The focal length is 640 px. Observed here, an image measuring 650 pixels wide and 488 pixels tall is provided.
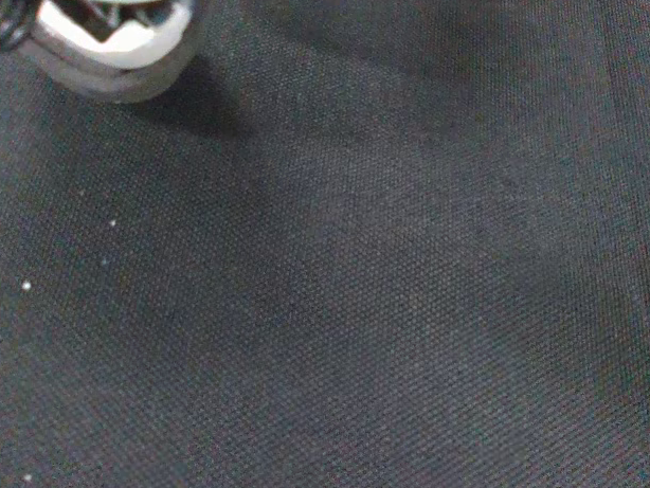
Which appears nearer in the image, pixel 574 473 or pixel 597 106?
pixel 574 473

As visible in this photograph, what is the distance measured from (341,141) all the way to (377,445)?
0.054 m

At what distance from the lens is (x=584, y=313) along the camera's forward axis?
0.349 feet

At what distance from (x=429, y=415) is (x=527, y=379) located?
0.056 feet

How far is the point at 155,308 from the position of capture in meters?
0.099

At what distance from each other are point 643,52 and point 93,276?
119 mm

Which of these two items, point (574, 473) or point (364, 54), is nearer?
point (574, 473)

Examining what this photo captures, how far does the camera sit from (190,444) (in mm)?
89

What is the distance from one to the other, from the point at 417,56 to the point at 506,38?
0.068 feet

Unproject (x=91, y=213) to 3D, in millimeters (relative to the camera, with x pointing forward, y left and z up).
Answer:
(105, 38, 5)

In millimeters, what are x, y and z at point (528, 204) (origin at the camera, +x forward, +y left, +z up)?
(116, -36, 7)

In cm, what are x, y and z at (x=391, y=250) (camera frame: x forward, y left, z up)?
(10.8, -1.1, -0.1)

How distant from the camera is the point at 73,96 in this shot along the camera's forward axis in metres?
0.116

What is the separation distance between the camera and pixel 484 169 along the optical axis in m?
0.119

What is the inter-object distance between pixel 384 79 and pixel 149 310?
0.209 feet

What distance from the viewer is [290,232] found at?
0.353ft

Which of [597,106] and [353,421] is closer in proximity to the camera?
[353,421]

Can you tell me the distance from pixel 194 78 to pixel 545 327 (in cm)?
7.6

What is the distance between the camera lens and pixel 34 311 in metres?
0.096

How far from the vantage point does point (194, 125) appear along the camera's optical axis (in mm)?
116

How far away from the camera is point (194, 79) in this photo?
0.397 ft
